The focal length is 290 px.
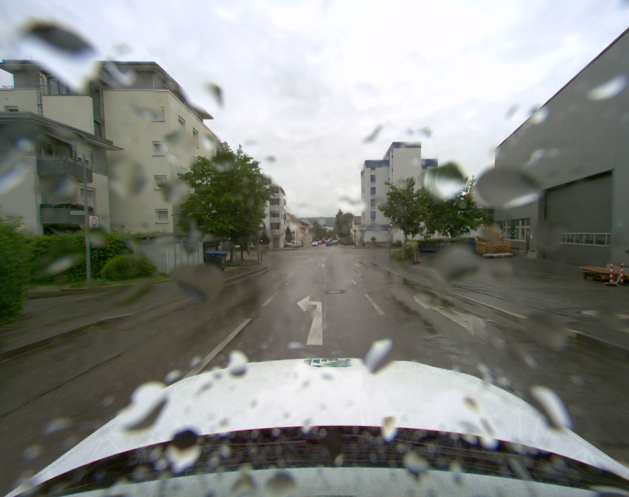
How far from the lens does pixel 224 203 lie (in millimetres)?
23224

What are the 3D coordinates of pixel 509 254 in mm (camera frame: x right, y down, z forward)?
(15832, 509, 23416)

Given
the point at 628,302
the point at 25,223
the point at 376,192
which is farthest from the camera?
the point at 376,192

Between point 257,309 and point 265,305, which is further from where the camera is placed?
point 265,305

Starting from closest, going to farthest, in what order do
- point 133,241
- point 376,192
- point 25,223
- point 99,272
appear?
point 25,223, point 99,272, point 133,241, point 376,192

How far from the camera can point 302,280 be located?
1356 centimetres

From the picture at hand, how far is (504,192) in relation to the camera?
29127 mm

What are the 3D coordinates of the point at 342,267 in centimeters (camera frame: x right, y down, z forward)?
(211, 139, 2225)

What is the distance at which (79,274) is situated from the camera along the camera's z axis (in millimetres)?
14713

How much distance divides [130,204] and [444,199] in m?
37.7

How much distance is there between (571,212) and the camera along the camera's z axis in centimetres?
1804

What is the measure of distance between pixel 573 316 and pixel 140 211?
1071 inches

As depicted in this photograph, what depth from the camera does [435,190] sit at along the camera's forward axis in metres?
35.9

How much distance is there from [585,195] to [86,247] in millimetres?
25837

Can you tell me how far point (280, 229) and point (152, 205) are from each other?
43.9 metres

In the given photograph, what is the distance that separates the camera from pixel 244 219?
23.8 meters

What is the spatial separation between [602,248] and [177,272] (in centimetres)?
2369

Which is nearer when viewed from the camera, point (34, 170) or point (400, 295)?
point (400, 295)

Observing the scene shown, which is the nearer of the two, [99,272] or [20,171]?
[99,272]

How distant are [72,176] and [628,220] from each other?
29022mm

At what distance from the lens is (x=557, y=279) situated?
38.4 feet

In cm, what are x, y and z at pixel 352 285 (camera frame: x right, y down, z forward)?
(148, 143, 1139)

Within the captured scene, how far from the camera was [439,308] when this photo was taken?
725 cm
